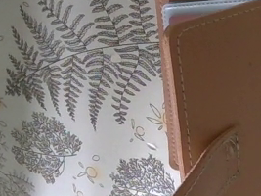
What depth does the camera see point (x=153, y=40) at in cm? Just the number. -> 21.3
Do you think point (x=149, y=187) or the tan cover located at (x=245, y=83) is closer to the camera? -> tan cover located at (x=245, y=83)
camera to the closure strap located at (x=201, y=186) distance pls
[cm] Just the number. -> 11.9
